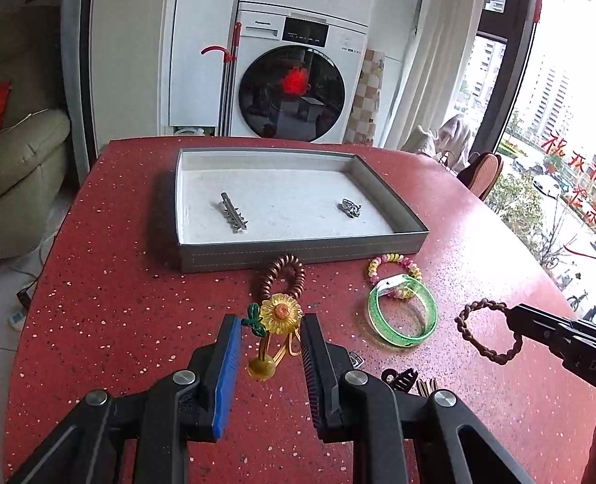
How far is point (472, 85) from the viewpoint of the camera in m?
1.21

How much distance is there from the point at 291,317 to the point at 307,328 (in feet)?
0.08

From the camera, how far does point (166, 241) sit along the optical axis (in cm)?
29.2

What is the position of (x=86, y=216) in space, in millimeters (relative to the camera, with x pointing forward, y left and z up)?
(292, 261, 33)

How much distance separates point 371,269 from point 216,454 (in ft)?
0.77

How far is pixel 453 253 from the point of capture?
15.27 inches

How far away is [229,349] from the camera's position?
0.294 feet

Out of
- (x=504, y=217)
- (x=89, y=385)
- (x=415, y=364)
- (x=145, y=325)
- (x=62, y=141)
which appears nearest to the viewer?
(x=89, y=385)

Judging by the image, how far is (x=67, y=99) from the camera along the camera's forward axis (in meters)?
0.72

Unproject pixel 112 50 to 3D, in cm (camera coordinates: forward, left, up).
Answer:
(66.1, 59.1, 64.3)

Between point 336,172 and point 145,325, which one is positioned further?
point 336,172

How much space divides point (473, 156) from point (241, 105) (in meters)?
1.04

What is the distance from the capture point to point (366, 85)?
1323mm

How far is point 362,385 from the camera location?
0.07 metres

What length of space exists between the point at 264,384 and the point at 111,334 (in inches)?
5.21

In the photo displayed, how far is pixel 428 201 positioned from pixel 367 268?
25.9cm

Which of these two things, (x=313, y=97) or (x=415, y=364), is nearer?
(x=415, y=364)

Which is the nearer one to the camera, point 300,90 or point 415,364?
point 415,364

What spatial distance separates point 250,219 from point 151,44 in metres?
0.82

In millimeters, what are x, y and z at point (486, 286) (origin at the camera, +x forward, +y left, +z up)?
(346, -266, -60)

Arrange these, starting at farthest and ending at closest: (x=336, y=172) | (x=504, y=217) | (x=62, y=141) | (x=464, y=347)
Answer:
(x=504, y=217) > (x=62, y=141) > (x=336, y=172) > (x=464, y=347)

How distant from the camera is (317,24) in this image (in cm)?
101.7

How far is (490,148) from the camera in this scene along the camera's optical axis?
42.60 inches
